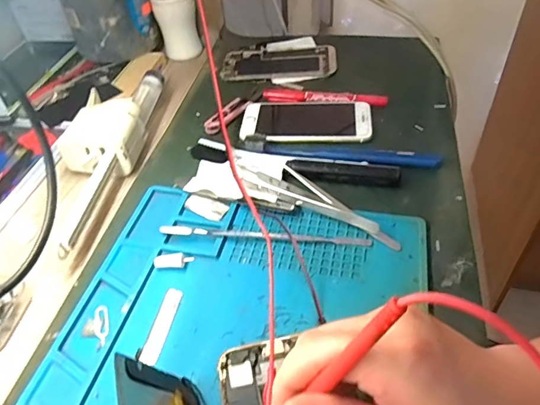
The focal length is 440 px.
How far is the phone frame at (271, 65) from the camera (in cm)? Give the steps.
Opposite edges: (221, 67), (337, 61)
Physical span parallel to the image plane ~ 15.2 cm
Apparent span = sqrt((337 - 221)**2 + (67 - 61)**2) = 116 px
Distance from the camera = focal length * physical span / apparent span = 440 * 15.2 / 116 = 57.7 cm
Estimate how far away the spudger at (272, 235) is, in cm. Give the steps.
Opposite edges: (159, 230), (372, 242)
Physical span parallel to the image plane ~ 17.3 cm
Apparent span = sqrt((372 - 159)**2 + (242 - 230)**2) = 213 px
Distance from the camera = focal length * physical span / apparent span = 440 * 17.3 / 213 = 35.7 cm
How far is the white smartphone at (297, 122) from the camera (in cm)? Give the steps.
Opposite edges: (241, 123), (372, 122)
Physical span parallel to the image plane ~ 14.0 cm
Apparent span = sqrt((372 - 241)**2 + (123 - 122)**2) = 131 px
Distance from the camera = focal length * physical span / apparent span = 440 * 14.0 / 131 = 47.0 cm
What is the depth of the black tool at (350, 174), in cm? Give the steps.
Opposite edges: (289, 166), (401, 176)
Physical span parallel to the image plane ~ 10.4 cm
Apparent span = sqrt((401 - 289)**2 + (176 - 166)**2) = 112 px
Distance from the camera = focal length * physical span / apparent span = 440 * 10.4 / 112 = 40.9 cm
